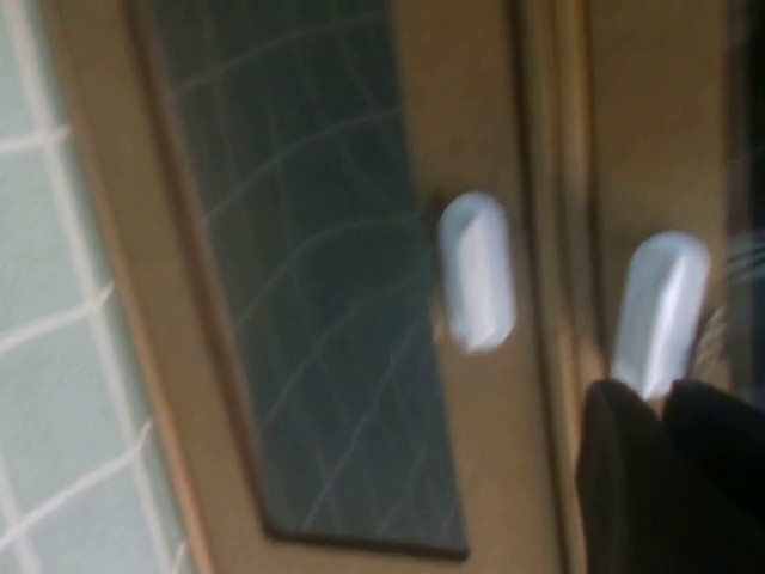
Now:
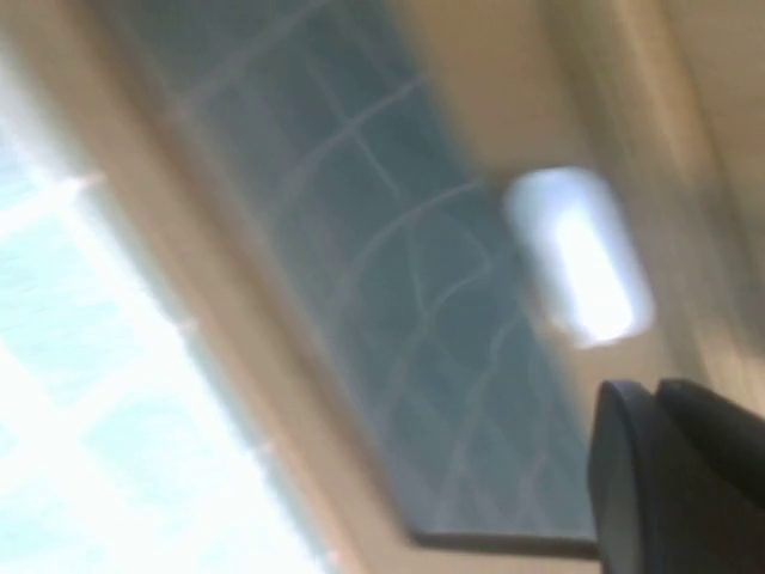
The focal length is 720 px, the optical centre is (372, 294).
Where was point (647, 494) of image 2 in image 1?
on the gripper
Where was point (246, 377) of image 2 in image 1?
[149, 354]
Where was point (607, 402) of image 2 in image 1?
on the gripper
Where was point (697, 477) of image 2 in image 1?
on the gripper
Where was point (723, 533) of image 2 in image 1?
on the gripper
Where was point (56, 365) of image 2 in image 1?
out of view
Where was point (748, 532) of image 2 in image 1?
on the gripper
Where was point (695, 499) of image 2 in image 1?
on the gripper
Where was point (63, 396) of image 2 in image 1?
out of view
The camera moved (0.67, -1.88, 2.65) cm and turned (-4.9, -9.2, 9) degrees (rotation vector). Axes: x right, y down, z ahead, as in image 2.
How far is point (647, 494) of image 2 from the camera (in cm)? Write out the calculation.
Same point in image 1: it moves with the camera, so can't triangulate
Estimated depth ≈ 7.7 cm
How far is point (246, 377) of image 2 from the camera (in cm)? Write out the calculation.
Same point in image 1: (149, 354)
Lens distortion: small
With the camera's turn undone = (149, 354) rotated by (4.9, 9.2, -9) degrees = (278, 315)
Parallax in y = 315 − 377 = -62 px
Pixels from centre = 315 − 294 = 21 px
Depth = (focal length × move down − pixels from centre × move ahead) / parallax = (720 × (-1.88) − 21 × 2.65) / (-62) = (-1353.6 − 55.65) / (-62) = -1409.25 / (-62) = 22.7 cm
